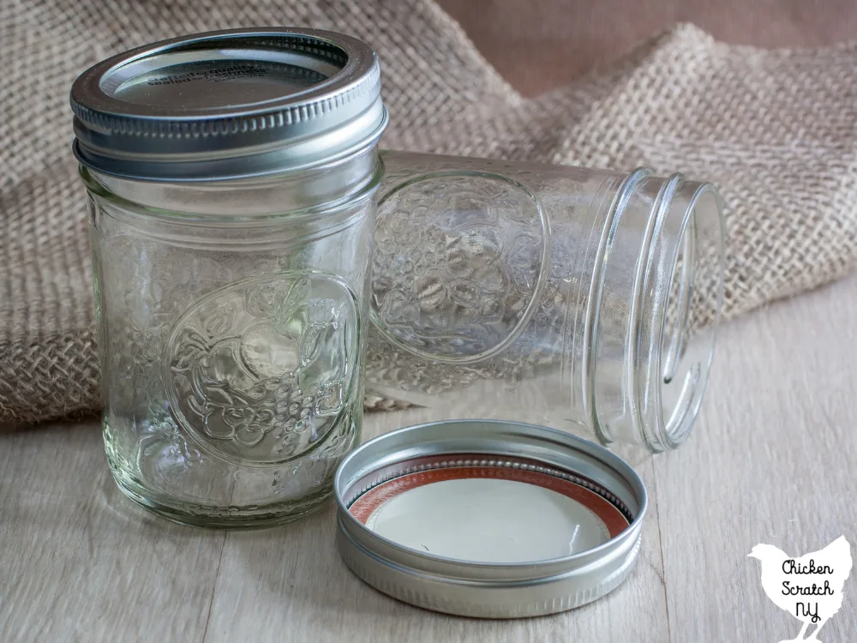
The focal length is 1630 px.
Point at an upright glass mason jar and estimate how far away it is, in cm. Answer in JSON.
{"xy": [232, 265], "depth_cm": 34.0}
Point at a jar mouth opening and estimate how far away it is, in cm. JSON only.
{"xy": [685, 319], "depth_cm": 44.0}
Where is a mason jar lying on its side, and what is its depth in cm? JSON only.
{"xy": [547, 293], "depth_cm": 38.0}
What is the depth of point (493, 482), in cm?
36.9
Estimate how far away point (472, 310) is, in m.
0.39
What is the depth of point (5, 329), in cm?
40.5
